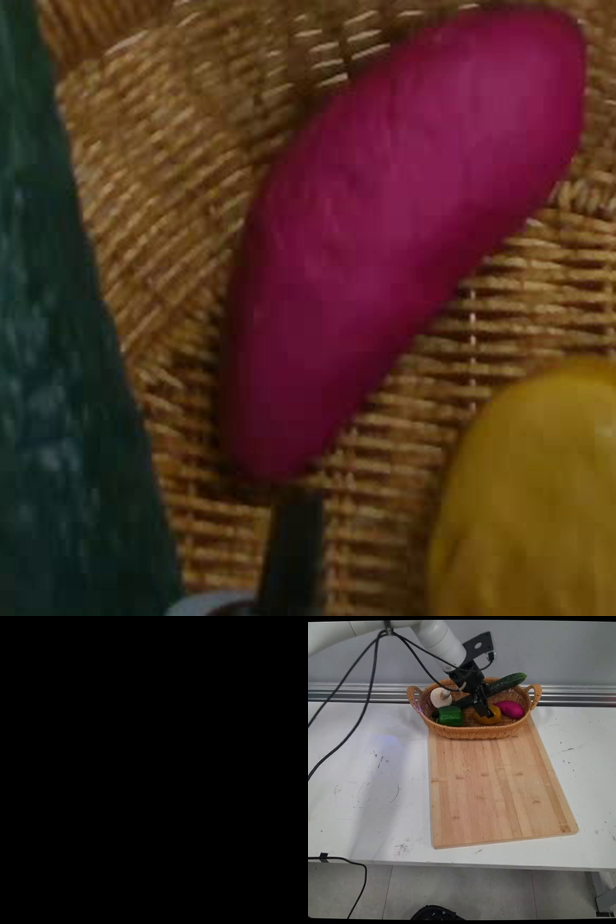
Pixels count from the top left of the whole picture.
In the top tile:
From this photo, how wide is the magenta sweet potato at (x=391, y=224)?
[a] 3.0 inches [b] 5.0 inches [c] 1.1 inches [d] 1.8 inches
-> d
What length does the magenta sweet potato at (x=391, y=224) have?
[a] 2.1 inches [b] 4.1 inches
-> b
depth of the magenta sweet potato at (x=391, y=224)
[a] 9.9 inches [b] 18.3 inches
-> a
